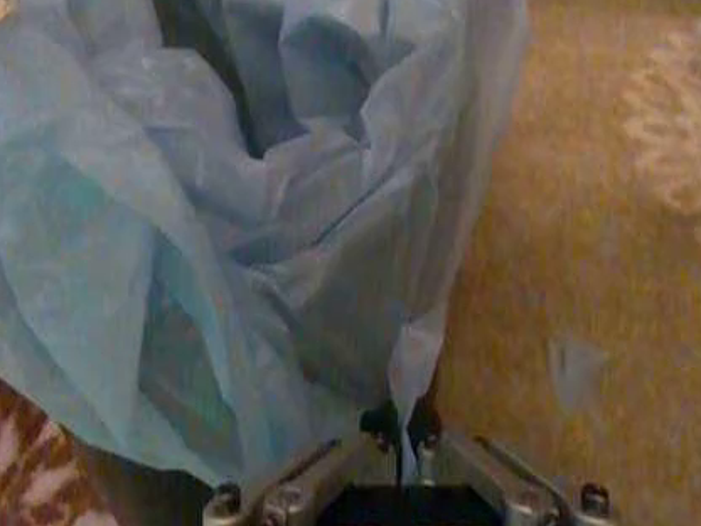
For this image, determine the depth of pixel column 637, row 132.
605 mm.
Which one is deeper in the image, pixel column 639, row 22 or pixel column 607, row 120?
Pixel column 639, row 22.
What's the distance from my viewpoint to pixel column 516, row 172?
584 mm.
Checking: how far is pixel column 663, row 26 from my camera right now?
714 mm.
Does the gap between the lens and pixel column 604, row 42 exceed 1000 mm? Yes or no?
No.
